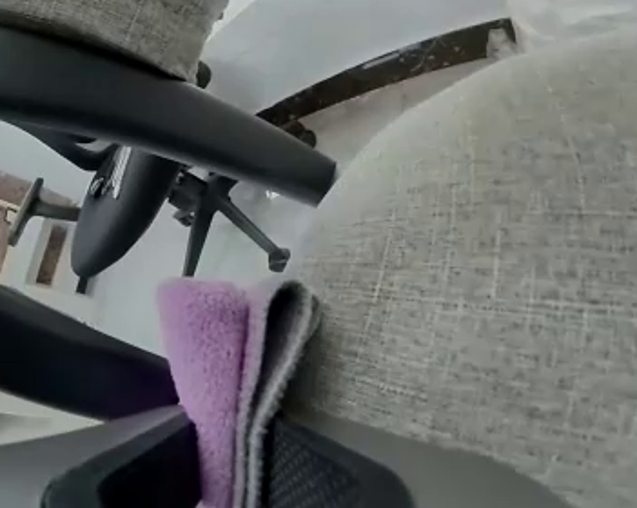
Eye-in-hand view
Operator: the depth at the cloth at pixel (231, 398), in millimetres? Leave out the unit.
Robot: 81
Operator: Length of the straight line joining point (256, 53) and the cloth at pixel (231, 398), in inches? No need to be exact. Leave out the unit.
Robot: 34
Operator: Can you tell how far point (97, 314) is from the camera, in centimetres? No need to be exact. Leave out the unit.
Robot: 159
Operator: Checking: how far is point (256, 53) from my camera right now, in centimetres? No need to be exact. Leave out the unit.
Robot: 68
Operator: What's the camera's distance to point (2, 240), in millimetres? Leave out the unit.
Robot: 1302
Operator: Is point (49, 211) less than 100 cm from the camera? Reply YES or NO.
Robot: YES.
